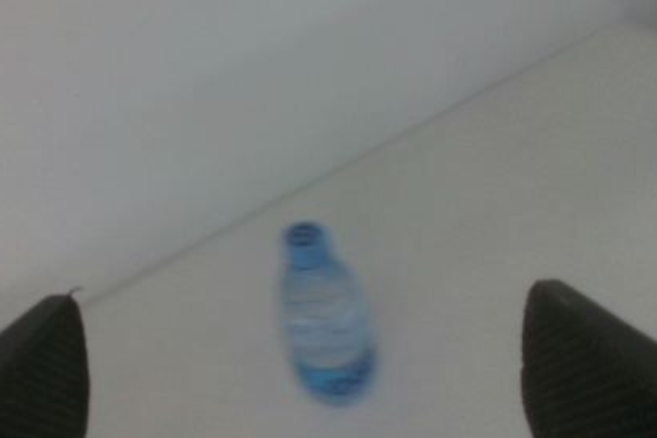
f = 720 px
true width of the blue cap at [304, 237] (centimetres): 2.9
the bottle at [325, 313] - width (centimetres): 6.0
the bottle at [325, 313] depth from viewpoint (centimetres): 49.0
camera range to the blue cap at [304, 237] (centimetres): 46.6
